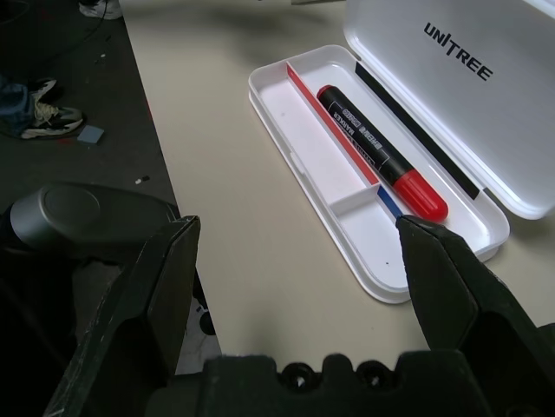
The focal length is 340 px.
the surface at (284, 217) z distance from camera (meters): 0.207
distance from camera to the surface at (413, 176) (meters): 0.198
the surface at (492, 83) observed depth (meters): 0.173
